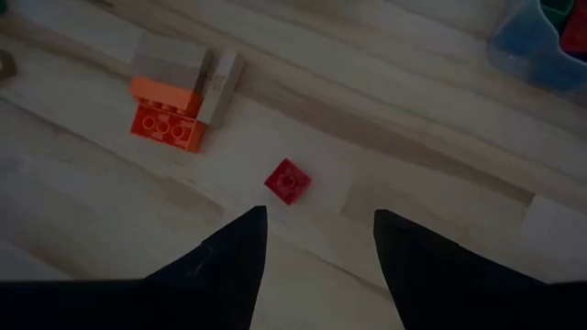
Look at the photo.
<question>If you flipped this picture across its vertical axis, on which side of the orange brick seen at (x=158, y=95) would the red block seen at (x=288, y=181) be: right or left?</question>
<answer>Left.</answer>
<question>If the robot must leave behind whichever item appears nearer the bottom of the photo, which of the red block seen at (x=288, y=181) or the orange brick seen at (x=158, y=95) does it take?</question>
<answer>The orange brick.</answer>
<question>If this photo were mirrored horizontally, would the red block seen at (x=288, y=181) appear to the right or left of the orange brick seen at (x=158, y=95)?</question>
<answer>Left.</answer>
